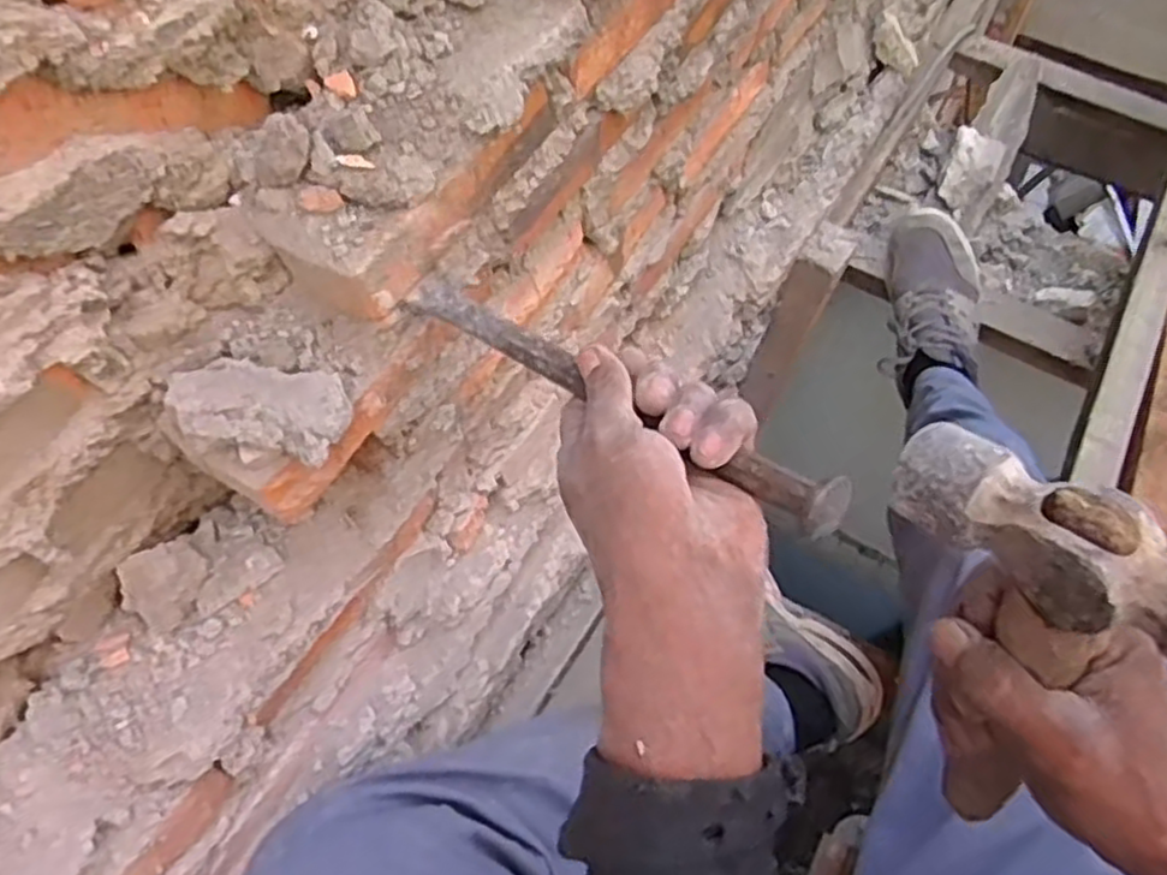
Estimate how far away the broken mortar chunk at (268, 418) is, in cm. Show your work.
Opposite edges: (163, 395), (349, 423)
Physical size ≈ 9.6 cm
Size in pixels = √((349 - 163)² + (423 - 395)²) = 188 px
Focal length ≈ 840 px
Depth = focal length × physical size / size in pixels = 840 × 9.6 / 188 = 42.9 cm
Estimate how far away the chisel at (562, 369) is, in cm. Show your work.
Opposite edges: (405, 300), (845, 516)
Physical size ≈ 23.3 cm
Size in pixels = √((845 - 405)² + (516 - 300)²) = 490 px
Depth = focal length × physical size / size in pixels = 840 × 23.3 / 490 = 39.9 cm
